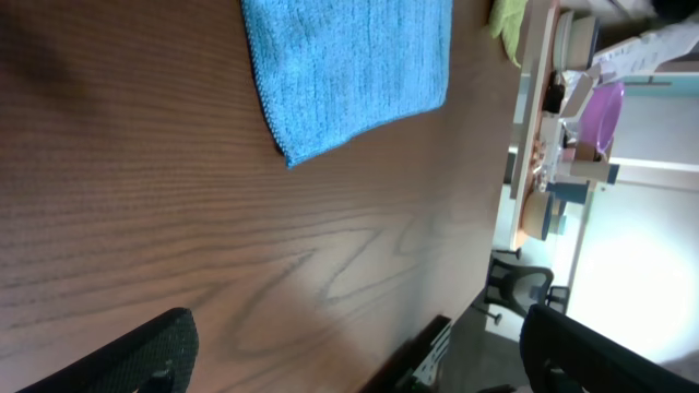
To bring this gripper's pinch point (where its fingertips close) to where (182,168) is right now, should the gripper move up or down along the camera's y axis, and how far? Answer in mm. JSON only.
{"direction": "up", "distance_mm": 48}

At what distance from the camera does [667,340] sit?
9.866 ft

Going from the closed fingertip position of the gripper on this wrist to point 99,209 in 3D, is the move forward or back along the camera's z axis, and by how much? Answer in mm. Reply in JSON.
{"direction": "forward", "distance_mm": 54}

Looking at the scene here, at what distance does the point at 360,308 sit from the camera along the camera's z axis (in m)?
0.36

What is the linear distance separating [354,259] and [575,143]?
1.75 m

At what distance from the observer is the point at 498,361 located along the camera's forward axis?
3.31 meters

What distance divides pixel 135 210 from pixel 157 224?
0.52 inches

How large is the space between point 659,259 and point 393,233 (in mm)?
3676

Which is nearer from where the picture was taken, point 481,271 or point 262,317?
point 262,317

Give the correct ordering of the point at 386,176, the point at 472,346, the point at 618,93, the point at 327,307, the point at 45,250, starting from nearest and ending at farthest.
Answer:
the point at 45,250, the point at 327,307, the point at 386,176, the point at 618,93, the point at 472,346

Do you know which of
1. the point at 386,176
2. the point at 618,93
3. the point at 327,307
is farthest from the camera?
the point at 618,93

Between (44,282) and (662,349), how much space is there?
4.23 meters

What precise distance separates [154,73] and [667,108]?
3617 millimetres

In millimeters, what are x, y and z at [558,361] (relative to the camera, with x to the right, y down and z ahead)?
(42, 33, 71)

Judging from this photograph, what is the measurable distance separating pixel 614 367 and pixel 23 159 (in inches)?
7.14

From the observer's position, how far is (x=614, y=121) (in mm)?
1711

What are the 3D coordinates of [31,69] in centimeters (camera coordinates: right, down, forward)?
(-11.3, -4.5, 12.4)

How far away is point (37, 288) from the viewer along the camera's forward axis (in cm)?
13.6

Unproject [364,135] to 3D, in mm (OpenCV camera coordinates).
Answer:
(10, -54, 311)

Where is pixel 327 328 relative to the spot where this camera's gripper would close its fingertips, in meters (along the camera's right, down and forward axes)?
(-0.022, 0.084, 0.224)

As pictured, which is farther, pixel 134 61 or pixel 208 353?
pixel 208 353

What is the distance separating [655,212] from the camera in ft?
9.74

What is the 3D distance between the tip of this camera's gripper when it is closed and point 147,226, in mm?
122

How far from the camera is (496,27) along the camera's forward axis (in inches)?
21.75

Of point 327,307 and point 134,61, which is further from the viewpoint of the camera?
point 327,307

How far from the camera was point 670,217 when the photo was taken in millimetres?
2928

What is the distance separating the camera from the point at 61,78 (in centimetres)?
13.1
